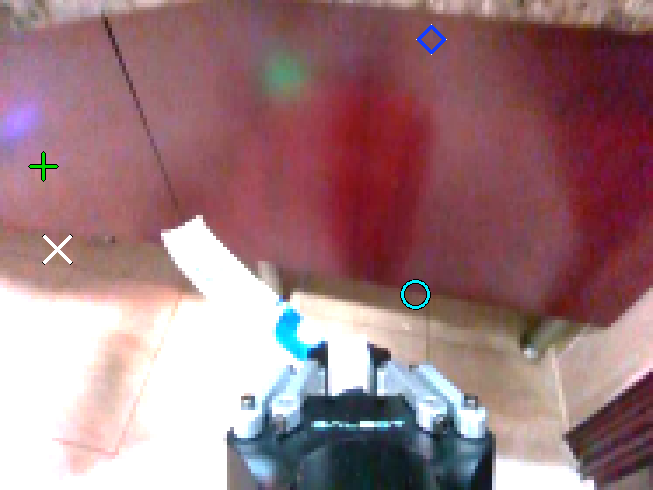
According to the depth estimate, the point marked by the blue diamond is 32.9 cm from the camera.
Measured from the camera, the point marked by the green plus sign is 54.5 cm away.
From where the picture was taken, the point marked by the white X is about 87.6 cm away.
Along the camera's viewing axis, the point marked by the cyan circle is 79.7 cm out.
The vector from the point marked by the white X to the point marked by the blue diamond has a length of 100.4 cm.
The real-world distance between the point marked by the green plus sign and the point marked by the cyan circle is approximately 74.8 cm.
